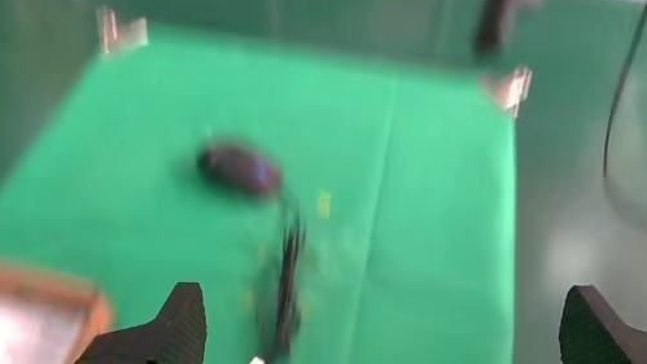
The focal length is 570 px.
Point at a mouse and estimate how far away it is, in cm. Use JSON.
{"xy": [240, 167], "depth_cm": 63.3}
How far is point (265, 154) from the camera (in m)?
0.650
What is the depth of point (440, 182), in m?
0.677
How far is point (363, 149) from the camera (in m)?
0.699
